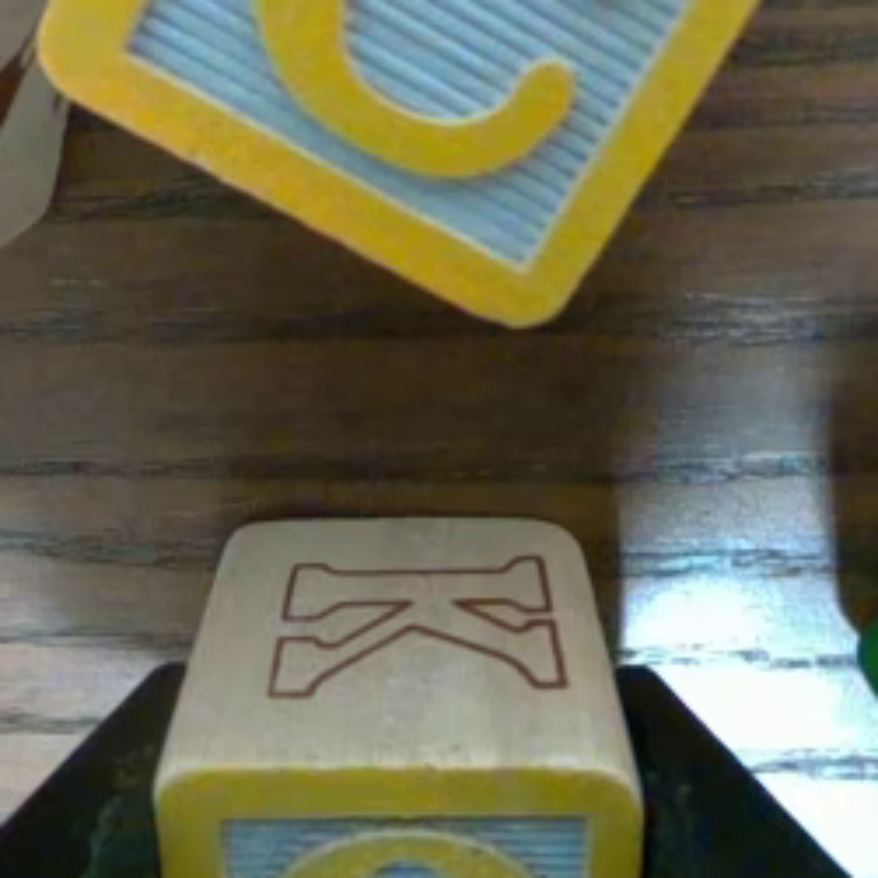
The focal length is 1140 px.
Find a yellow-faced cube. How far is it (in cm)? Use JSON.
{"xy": [397, 788], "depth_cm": 6.9}
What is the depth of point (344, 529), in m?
0.095
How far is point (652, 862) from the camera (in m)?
0.072
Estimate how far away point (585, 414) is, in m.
0.093
